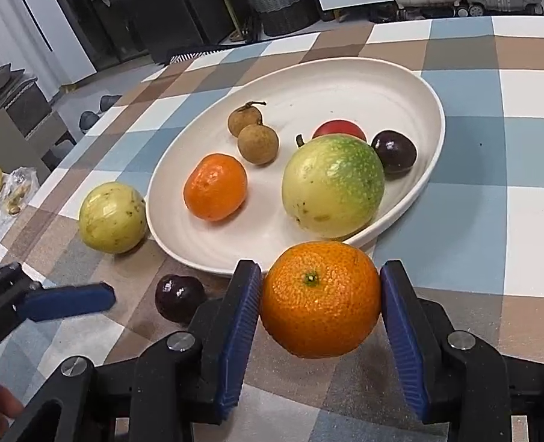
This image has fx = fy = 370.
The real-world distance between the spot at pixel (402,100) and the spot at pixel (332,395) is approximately 0.192 m.
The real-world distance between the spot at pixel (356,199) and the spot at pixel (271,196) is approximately 0.081 m.
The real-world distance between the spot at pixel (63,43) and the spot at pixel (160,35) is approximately 1.263 m.
